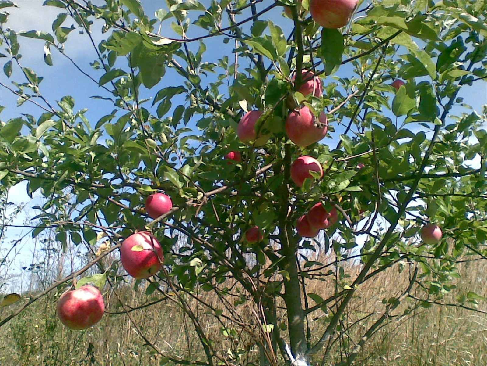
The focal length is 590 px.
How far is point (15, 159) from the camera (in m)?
1.11
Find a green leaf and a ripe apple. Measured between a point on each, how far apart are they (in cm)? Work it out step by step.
Green leaf: at (331, 48), depth ~ 89.4 cm
Ripe apple: at (141, 255), depth ~ 99.5 cm
Gap across the image ~ 44.4 cm
Depth gap = 99.5 - 89.4 = 10.1 cm
Straight-line distance = sqrt(gap across the image**2 + depth gap**2) = sqrt(44.4**2 + 10.1**2) = 45.5 cm
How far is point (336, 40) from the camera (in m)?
0.89
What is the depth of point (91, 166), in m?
1.17
